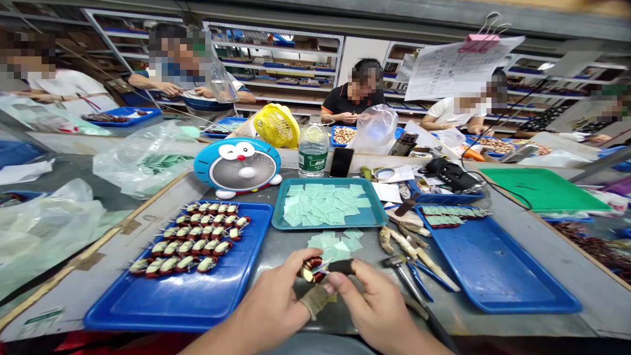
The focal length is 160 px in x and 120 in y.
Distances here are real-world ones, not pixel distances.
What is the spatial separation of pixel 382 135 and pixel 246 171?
558mm

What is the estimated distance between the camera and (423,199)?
1.918 feet

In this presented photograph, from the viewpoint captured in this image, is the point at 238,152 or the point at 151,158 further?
the point at 151,158

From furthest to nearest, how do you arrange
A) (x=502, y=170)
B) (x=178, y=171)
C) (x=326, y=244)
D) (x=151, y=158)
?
(x=502, y=170)
(x=151, y=158)
(x=178, y=171)
(x=326, y=244)

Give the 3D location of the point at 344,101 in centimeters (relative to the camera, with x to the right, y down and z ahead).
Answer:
(21.2, -71.9, 113.2)

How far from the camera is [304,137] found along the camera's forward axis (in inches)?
20.31

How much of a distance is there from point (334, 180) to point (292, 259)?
0.44 m

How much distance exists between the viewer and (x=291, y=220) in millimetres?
500

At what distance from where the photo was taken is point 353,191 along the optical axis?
601 mm

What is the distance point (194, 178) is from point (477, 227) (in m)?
0.94

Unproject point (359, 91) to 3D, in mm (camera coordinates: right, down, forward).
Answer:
(306, -791, 1092)

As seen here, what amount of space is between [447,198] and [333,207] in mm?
444

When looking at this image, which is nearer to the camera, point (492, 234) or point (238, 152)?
point (238, 152)

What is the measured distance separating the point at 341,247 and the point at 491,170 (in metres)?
0.73

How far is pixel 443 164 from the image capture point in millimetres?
566

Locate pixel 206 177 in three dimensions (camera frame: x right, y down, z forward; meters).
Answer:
(-0.298, -0.001, 0.461)

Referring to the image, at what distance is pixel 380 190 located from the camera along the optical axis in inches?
23.95

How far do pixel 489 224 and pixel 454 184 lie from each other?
204 mm

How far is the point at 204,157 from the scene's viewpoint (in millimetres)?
427

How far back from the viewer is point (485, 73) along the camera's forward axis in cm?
24.8

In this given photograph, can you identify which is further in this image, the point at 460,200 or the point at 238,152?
the point at 460,200

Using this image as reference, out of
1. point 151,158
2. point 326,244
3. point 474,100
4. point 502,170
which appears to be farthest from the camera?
point 474,100

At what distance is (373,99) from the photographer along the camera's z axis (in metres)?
1.20
